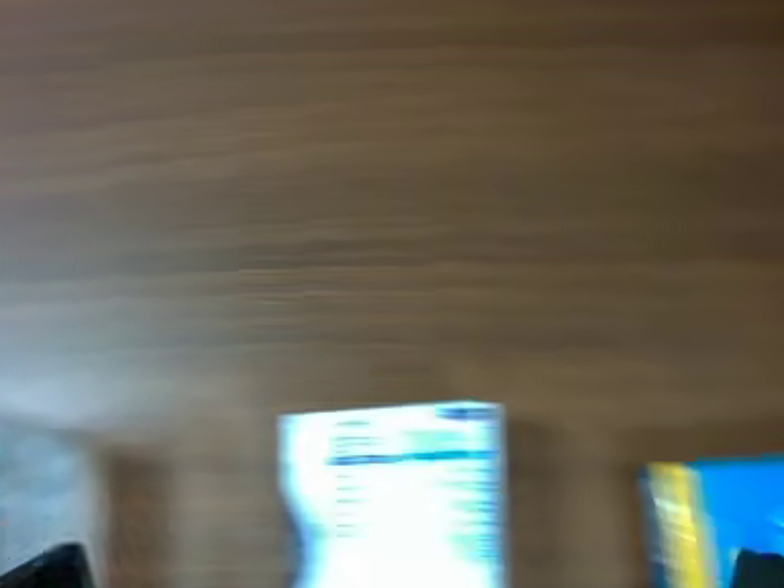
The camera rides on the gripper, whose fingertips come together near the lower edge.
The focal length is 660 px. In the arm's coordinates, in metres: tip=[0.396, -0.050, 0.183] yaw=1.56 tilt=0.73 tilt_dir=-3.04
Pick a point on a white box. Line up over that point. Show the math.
White box: pixel (397, 554)
Going straight down, the gripper lands at: (469, 556)
Offset right in the picture ≈ -0.027 m
Offset up in the picture ≈ 0.001 m
Picture right, in the arm's axes = (cos(yaw), sin(yaw)) = (cos(1.56), sin(1.56)) = (0.011, 1.000)
Picture up, in the arm's axes = (-sin(yaw), cos(yaw)) = (-1.000, 0.011)
Move = offset right × picture right + offset up × picture up = -0.027 × (0.011, 1.000) + 0.001 × (-1.000, 0.011) = (-0.001, -0.027) m
New position = tip + move = (0.396, -0.050) + (-0.001, -0.027) = (0.395, -0.077) m
Length of the move = √((-0.001)² + (-0.027)²) = 0.027 m
Lined up before moving (within 0.02 m)? 0.027 ≥ 0.02, so no
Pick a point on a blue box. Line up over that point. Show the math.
Blue box: pixel (778, 507)
Going straight down, the gripper lands at: (469, 556)
Offset right in the picture ≈ 0.118 m
Offset up in the picture ≈ 0.019 m
Picture right, in the arm's axes = (cos(yaw), sin(yaw)) = (cos(1.56), sin(1.56)) = (0.011, 1.000)
Picture up, in the arm's axes = (-sin(yaw), cos(yaw)) = (-1.000, 0.011)
Move = offset right × picture right + offset up × picture up = 0.118 × (0.011, 1.000) + 0.019 × (-1.000, 0.011) = (-0.018, 0.118) m
New position = tip + move = (0.396, -0.050) + (-0.018, 0.118) = (0.378, 0.068) m
Length of the move = √((-0.018)² + 0.118²) = 0.119 m
Lined up before moving (within 0.02 m)? 0.119 ≥ 0.02, so no
